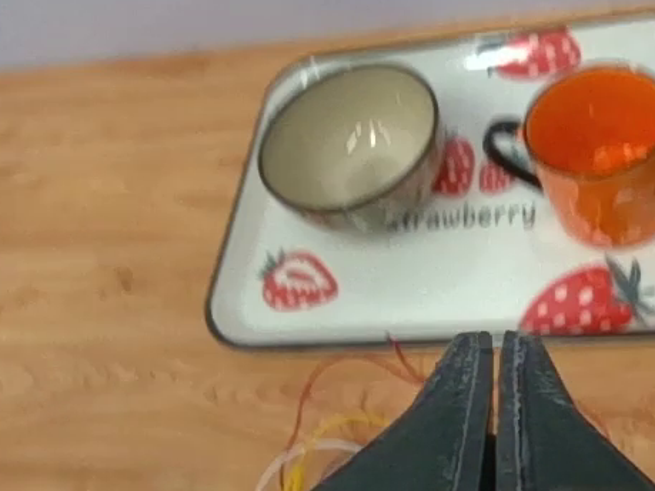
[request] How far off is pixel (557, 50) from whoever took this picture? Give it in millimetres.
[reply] 683 mm
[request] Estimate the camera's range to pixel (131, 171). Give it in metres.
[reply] 0.809 m
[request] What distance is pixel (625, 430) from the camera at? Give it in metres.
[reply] 0.511 m
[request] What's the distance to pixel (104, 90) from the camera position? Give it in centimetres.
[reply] 88.4 cm
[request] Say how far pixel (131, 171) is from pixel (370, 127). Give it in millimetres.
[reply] 236 mm
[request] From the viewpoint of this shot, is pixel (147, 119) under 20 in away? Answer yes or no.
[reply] no
